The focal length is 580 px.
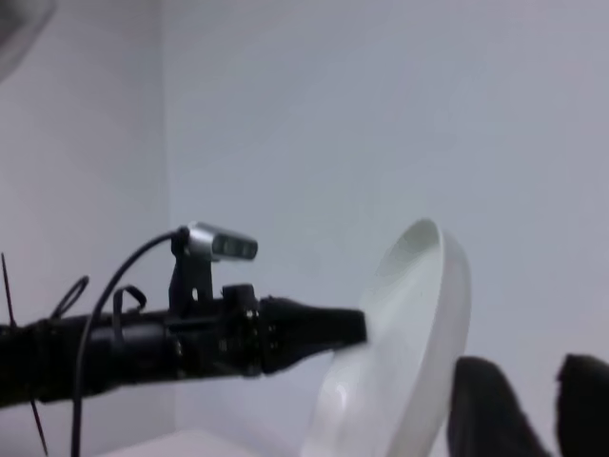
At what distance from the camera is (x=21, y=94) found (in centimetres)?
103.3

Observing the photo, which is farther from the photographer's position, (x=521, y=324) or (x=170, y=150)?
(x=170, y=150)

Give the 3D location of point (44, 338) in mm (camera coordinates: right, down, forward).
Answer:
(-194, 72, 453)

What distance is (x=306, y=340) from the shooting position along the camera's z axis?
1.451 ft

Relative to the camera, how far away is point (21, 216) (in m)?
1.042

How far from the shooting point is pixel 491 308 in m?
0.693

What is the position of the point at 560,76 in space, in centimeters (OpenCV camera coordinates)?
(27.8, -17.6, 60.8)

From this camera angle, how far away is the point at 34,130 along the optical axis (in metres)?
1.050

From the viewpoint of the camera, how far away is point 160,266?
1.197 meters

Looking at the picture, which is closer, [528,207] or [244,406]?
[528,207]

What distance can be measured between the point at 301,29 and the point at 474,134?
1.115ft

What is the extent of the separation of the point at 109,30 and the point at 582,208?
0.916 meters

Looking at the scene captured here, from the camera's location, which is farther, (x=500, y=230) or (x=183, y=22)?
(x=183, y=22)

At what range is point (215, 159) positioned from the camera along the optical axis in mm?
1075

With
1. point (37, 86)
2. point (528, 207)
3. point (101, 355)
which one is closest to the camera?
point (101, 355)

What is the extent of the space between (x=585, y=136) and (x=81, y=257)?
0.880m

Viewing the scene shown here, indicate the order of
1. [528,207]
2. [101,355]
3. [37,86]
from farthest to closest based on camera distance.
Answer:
[37,86] → [528,207] → [101,355]

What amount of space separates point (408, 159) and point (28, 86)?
704mm

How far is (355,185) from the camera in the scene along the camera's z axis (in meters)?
0.831

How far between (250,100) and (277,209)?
0.192m

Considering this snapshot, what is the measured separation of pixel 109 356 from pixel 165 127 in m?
0.831

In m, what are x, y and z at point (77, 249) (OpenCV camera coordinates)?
(-0.410, 0.009, 1.104)

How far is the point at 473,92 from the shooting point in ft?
2.235
